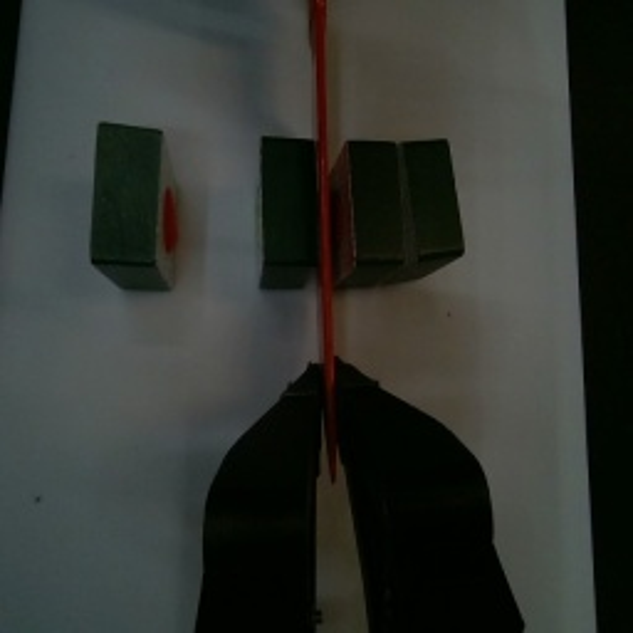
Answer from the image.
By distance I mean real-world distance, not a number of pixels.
### So how far is point <542, 354> from point <90, 592>? Reply in plain English.
About 0.200 m.

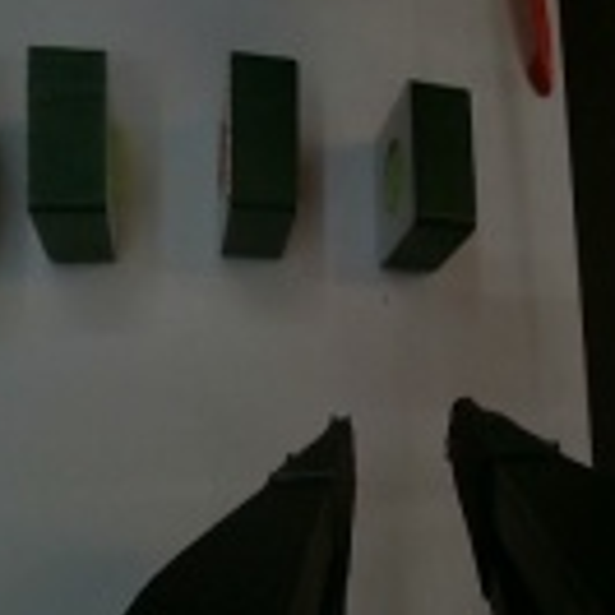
### So how far is point <219, 201> from point <418, 335>? Reply in plain English.
About 0.069 m.

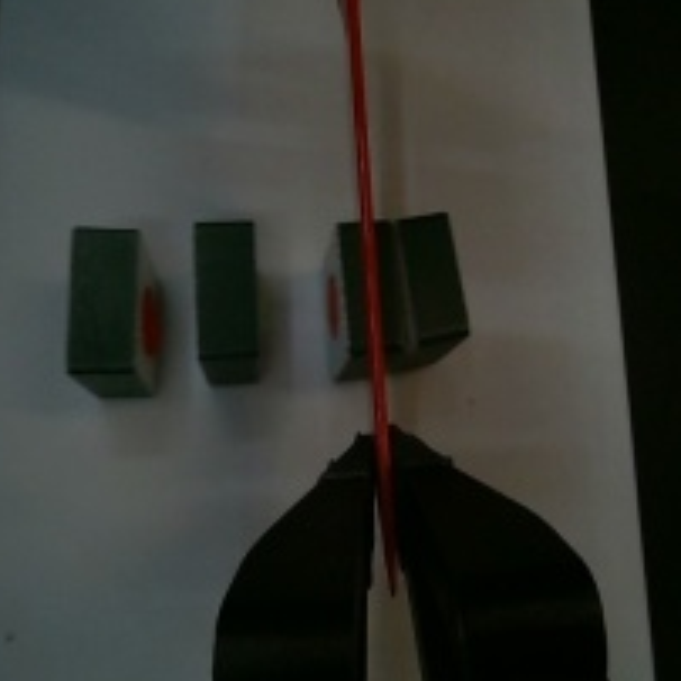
### So how far is the white cutting board near <106, 72> from point <315, 362>? Reply in plain English.
About 0.123 m.

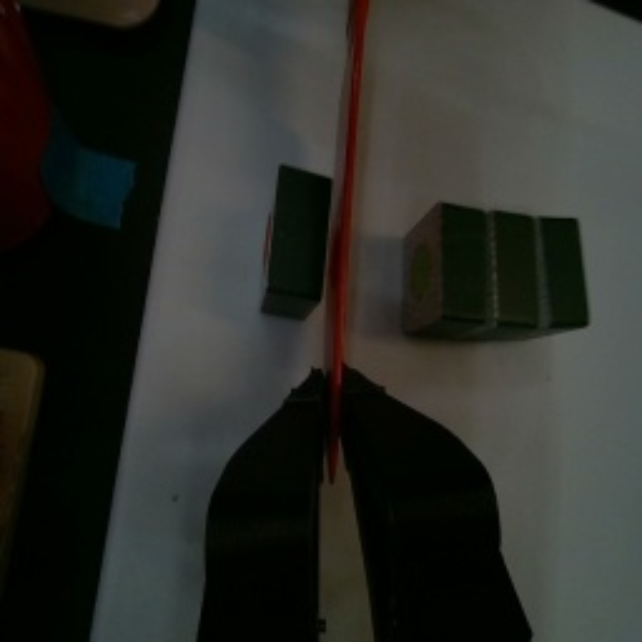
### So how far is point <169, 33> from point <136, 399>? Reply in plain English.
About 0.121 m.

